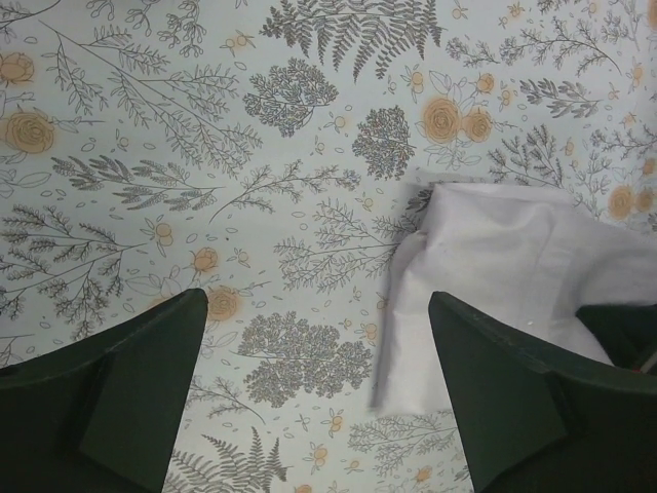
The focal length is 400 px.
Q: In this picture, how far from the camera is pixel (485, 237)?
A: The depth is 14.5 inches.
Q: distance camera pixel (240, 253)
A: About 12.8 inches.
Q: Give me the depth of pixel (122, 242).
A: Approximately 11.6 inches.
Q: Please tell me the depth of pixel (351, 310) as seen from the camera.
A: It's 14.5 inches away.
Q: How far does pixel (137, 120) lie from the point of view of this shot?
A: The camera is 11.1 inches from pixel (137, 120).
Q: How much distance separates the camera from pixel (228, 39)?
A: Somewhere near 11.4 inches.
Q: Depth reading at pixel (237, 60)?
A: That's 11.6 inches.
